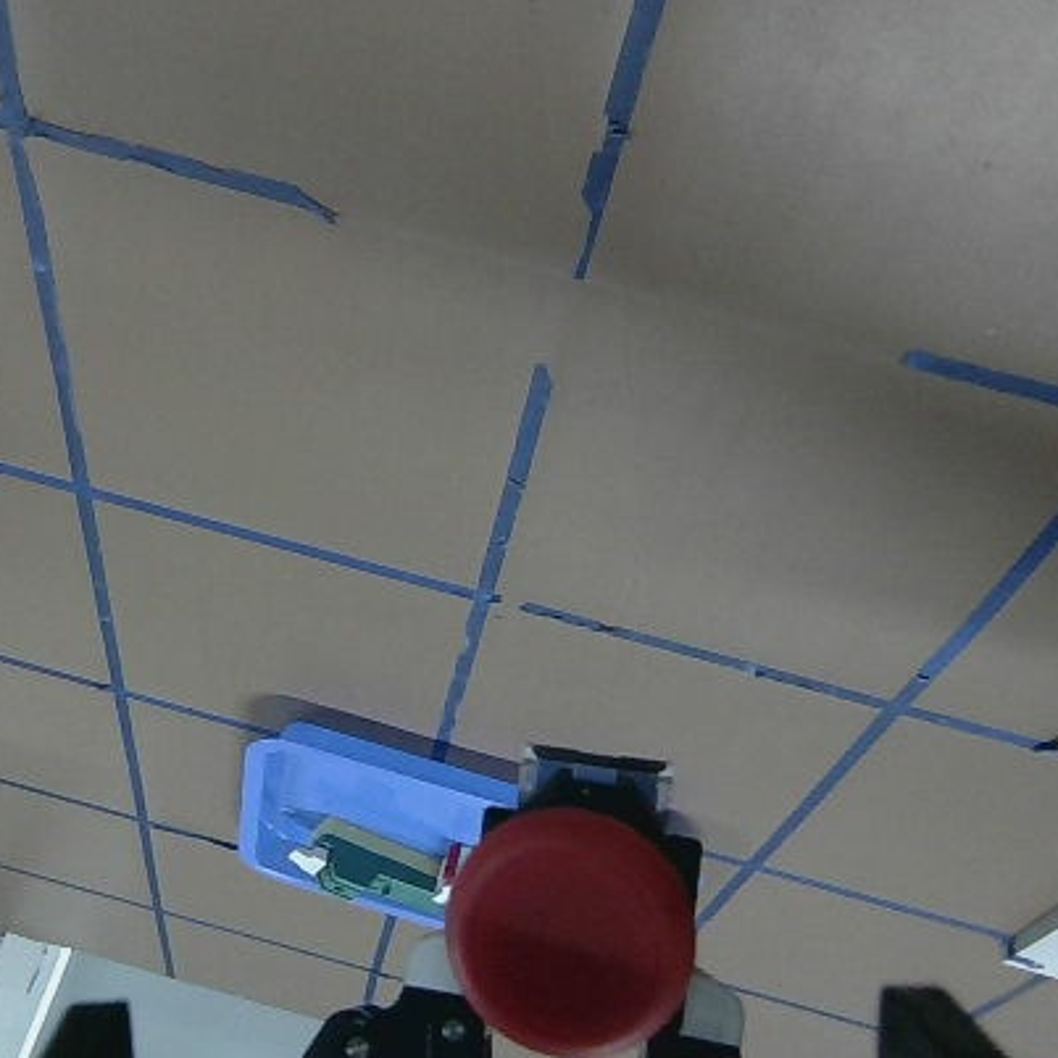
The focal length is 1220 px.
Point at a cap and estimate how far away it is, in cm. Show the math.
Position in the image: (569, 922)
Edge pixels: (571, 809), (571, 1056)
Apparent size = 1056 - 809 = 247 px
Actual size: about 3.9 cm
Distance = focal length * actual size / apparent size = 1220 * 3.9 / 247 = 19.3 cm
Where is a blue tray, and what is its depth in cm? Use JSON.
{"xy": [311, 775], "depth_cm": 92.4}
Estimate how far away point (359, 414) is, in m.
0.59
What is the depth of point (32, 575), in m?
0.79
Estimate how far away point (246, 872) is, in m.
1.13
